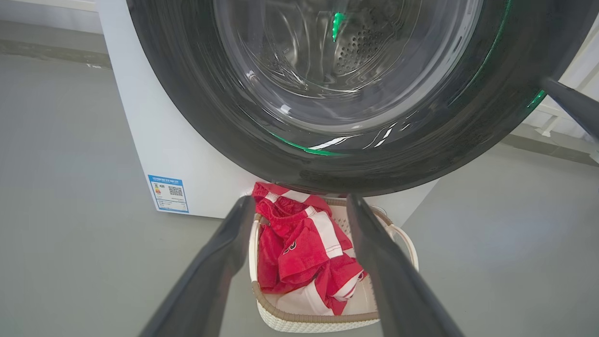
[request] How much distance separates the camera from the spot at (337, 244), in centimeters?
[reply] Roughly 38.5 centimeters.
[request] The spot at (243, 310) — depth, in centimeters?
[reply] Roughly 43.4 centimeters.
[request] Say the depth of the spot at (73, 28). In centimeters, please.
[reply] Roughly 99.4 centimeters.
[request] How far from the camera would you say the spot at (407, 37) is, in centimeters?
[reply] Roughly 30.7 centimeters.
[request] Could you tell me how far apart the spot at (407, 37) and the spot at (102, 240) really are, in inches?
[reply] Roughly 26.5 inches.
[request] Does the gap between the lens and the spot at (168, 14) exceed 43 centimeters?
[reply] No.
